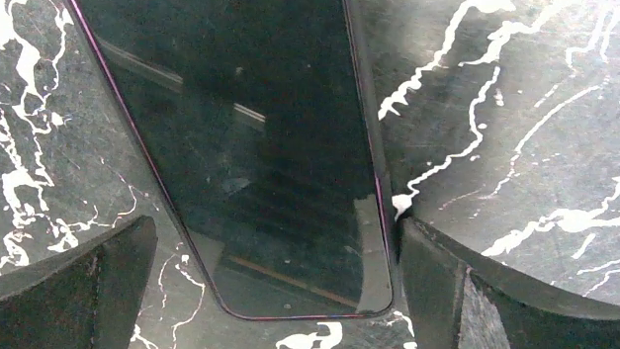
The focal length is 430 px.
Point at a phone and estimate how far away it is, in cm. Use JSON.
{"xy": [216, 15], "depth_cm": 11.6}
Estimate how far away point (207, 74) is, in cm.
12.6
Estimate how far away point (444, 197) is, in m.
0.142
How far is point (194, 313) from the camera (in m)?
0.203
